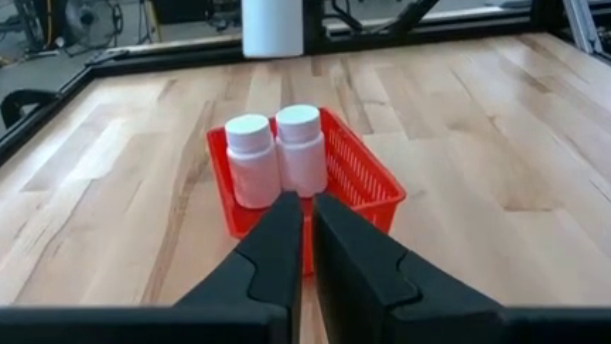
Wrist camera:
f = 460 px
1. Is the red basket at pixel x=365, y=186 sitting left or right of the fingertips?
right
2. What is the projected distance from the fingertips to the red basket at pixel x=365, y=186 along the approach direction in millimetres?
about 211 millimetres
3. Along the direction of approach, how far does the bottle at pixel x=299, y=135 lie ahead of the tips in millimetres?
about 254 millimetres
